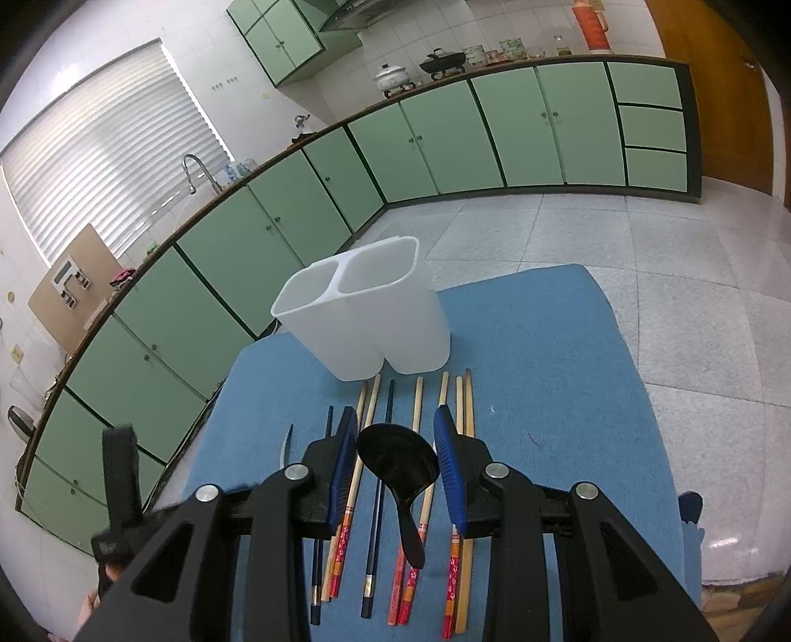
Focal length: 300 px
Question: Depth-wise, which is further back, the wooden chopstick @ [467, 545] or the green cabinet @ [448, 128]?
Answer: green cabinet

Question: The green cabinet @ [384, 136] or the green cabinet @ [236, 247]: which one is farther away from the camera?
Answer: green cabinet @ [384, 136]

